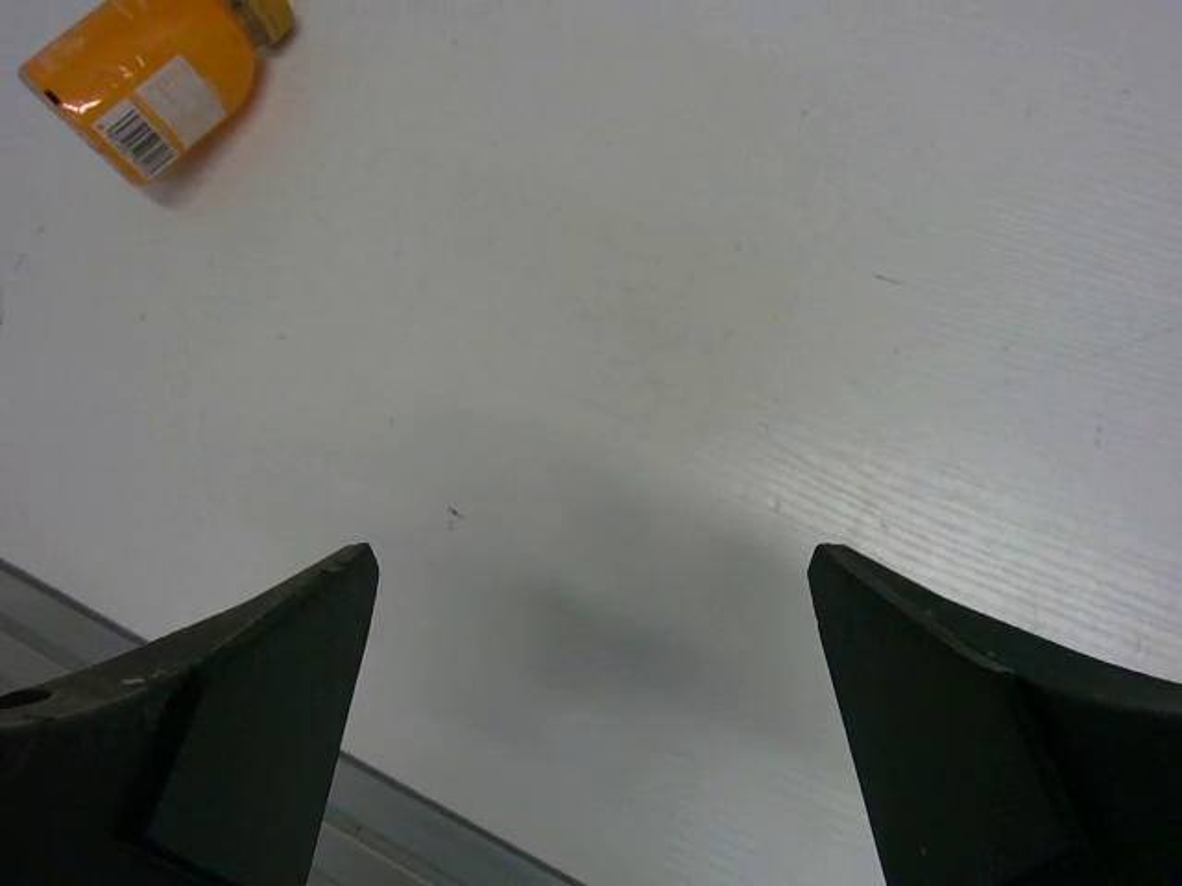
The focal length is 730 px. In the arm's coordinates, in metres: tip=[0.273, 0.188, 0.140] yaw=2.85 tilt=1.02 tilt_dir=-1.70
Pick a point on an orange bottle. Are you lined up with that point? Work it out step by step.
Orange bottle: pixel (144, 74)
Where the gripper would land if it went straight down: (689, 561)
Error right in the image ≈ -0.230 m
Error up in the image ≈ 0.216 m
Image right, in the arm's axes = (cos(yaw), sin(yaw)) = (cos(2.85), sin(2.85)) = (-0.958, 0.287)
Image up, in the arm's axes = (-sin(yaw), cos(yaw)) = (-0.287, -0.958)
Move = error right × image right + error up × image up = -0.230 × (-0.958, 0.287) + 0.216 × (-0.287, -0.958) = (0.158, -0.273) m
Goal = tip + move = (0.273, 0.188) + (0.158, -0.273) = (0.431, -0.085) m
Distance to move = √(0.158² + (-0.273)²) = 0.315 m
Lined up (within 0.02 m)? 0.315 ≥ 0.02, so no
